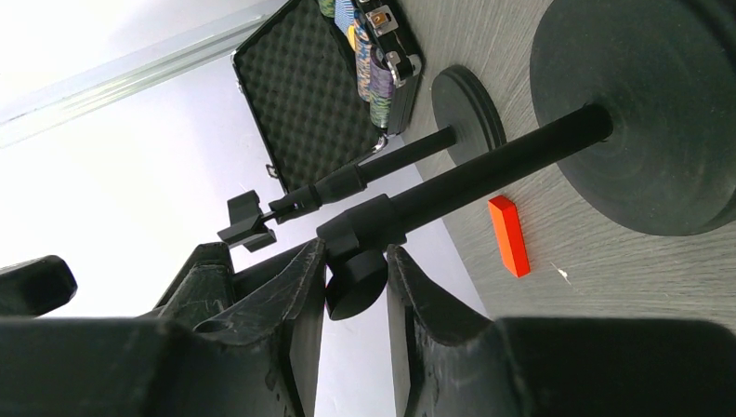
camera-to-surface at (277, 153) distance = 0.697 m
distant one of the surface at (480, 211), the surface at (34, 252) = The surface at (34, 252)
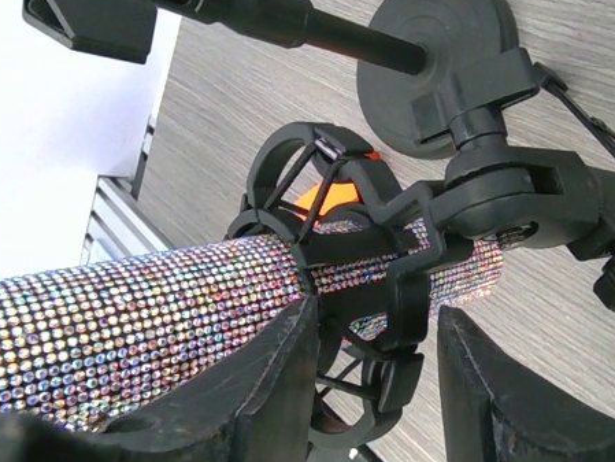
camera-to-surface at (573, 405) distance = 0.076 m
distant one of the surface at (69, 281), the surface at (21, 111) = The surface at (21, 111)
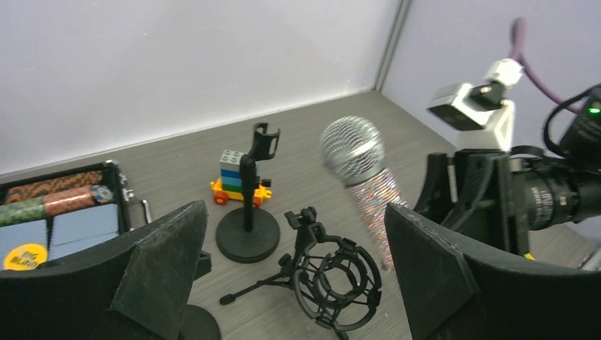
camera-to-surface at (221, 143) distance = 0.728 m
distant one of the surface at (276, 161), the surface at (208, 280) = The surface at (276, 161)
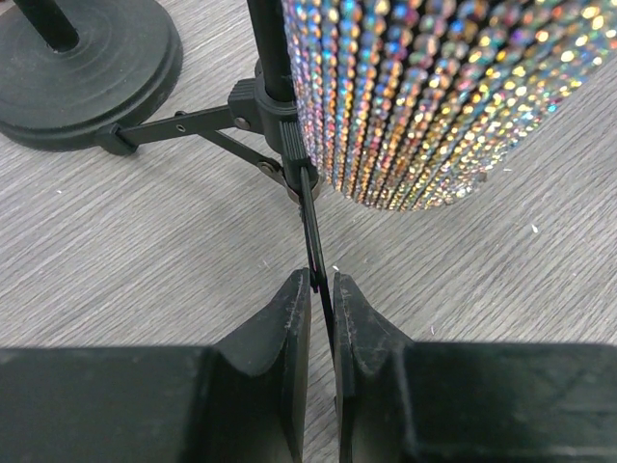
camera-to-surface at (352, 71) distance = 0.061 m
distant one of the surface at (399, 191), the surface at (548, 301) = The surface at (548, 301)
